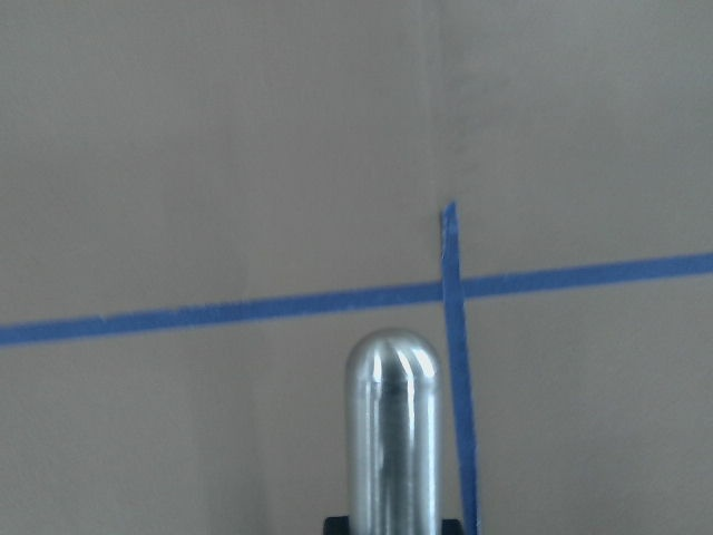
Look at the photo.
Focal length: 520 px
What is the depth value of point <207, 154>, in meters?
0.244m.
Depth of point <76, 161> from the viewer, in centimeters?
24.3cm.
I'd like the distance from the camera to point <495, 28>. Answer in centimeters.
24.2cm.
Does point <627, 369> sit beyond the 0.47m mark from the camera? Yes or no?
No.
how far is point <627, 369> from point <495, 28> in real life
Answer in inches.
6.9in.
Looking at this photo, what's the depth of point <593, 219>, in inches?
9.7in.
